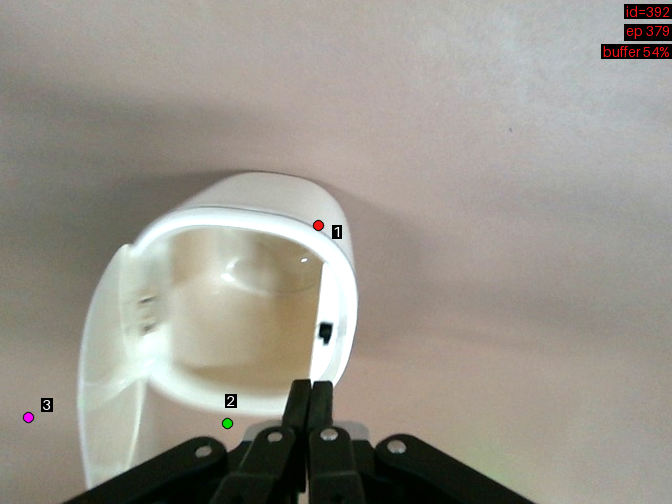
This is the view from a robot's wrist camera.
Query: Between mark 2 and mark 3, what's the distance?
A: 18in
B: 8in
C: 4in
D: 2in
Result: B
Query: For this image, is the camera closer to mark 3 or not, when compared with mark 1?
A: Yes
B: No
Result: B
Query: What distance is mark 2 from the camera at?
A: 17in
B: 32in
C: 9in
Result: A
